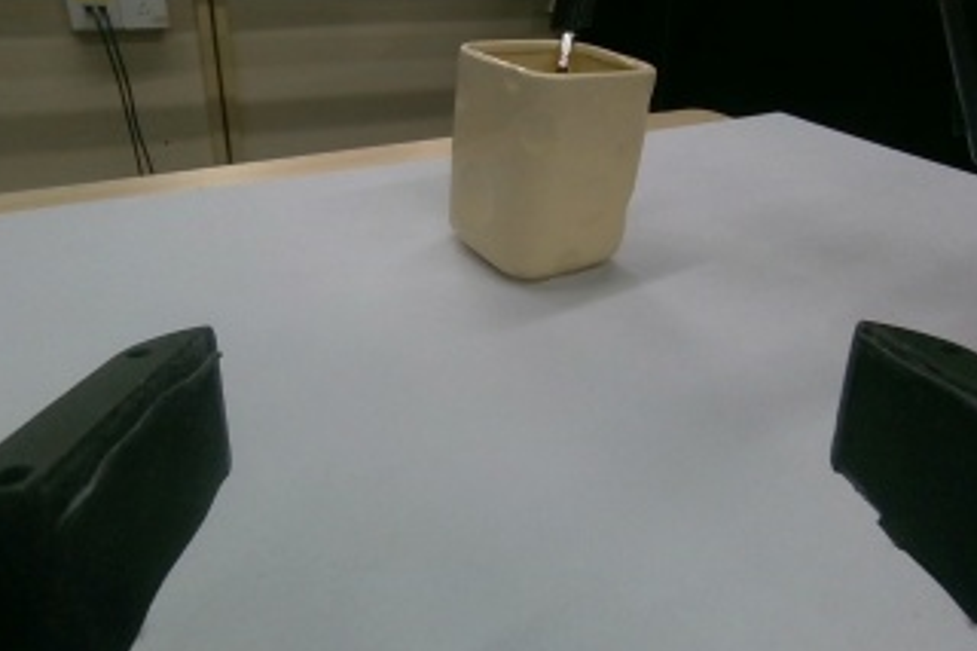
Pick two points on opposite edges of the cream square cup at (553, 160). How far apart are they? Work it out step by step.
Actual size ≈ 9.6 cm
Endpoints: (453, 151), (636, 168)
Apparent size = √((636 − 453)² + (168 − 151)²) = 184 px
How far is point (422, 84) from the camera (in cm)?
169.8
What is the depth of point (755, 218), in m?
0.454
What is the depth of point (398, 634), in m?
0.182
